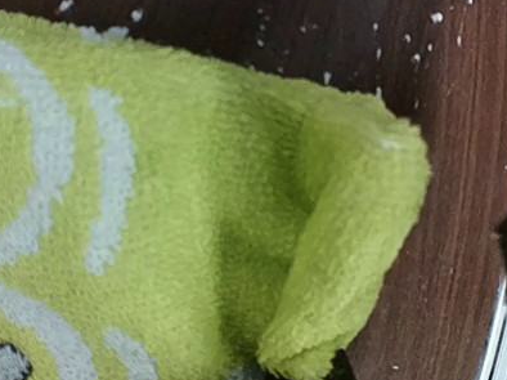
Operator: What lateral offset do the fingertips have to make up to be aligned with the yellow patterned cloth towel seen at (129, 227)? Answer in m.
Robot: Roughly 0.027 metres to the left for the yellow patterned cloth towel seen at (129, 227).
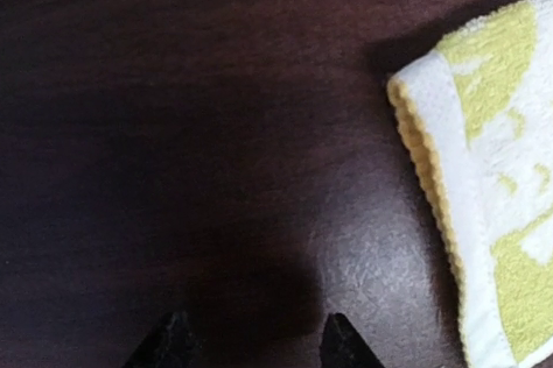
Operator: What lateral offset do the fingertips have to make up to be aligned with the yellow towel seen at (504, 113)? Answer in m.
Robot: Roughly 0.067 metres to the right for the yellow towel seen at (504, 113).
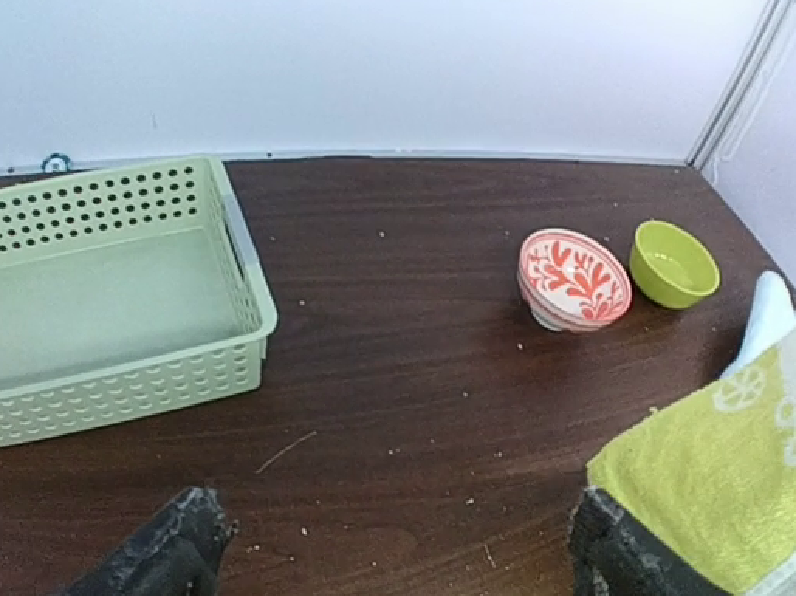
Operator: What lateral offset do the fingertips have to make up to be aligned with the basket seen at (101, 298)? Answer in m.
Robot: Roughly 0.256 metres to the left for the basket seen at (101, 298).
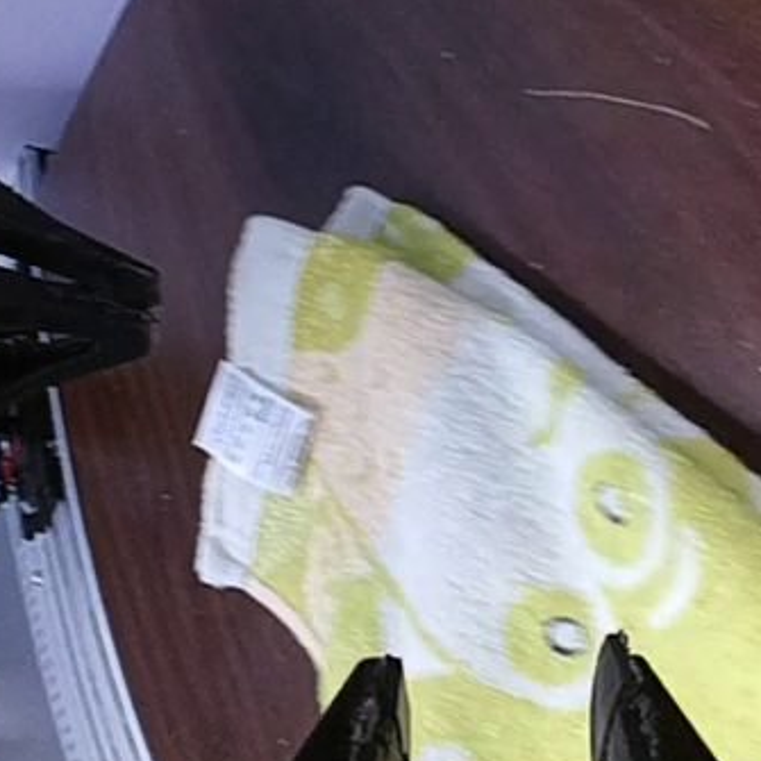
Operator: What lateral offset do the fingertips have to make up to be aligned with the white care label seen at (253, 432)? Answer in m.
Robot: Roughly 0.072 metres to the left for the white care label seen at (253, 432).
